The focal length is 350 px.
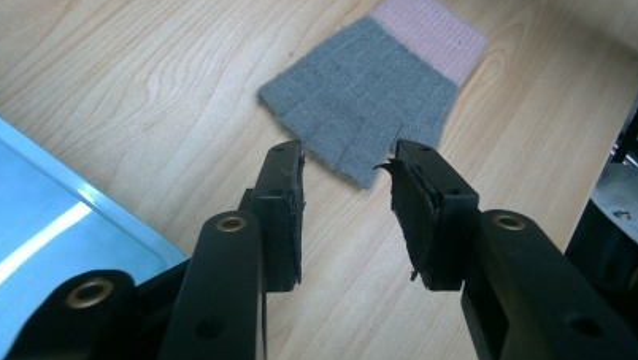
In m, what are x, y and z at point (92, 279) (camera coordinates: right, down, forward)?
(-0.040, 0.018, 0.061)

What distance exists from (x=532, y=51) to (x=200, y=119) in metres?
0.27

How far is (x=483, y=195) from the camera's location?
23.5cm

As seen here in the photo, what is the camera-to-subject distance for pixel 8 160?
0.603 ft

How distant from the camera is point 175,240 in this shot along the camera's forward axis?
19.0 cm

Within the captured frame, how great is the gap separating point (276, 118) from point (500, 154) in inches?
6.41

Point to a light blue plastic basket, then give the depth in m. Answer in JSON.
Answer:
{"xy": [37, 216], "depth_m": 0.180}

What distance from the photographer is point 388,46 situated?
0.25m

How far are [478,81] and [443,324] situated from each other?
7.01 inches

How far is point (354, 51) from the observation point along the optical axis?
244mm

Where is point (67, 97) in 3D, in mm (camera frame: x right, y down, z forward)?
(-145, -48, 200)

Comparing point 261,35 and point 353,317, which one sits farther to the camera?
point 261,35

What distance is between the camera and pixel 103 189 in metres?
0.19

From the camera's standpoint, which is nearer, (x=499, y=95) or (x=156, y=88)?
(x=156, y=88)

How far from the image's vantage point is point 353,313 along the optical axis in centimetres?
19.9

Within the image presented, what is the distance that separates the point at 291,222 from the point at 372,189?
0.14 meters

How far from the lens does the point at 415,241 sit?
90mm

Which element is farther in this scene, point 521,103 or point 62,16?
point 521,103
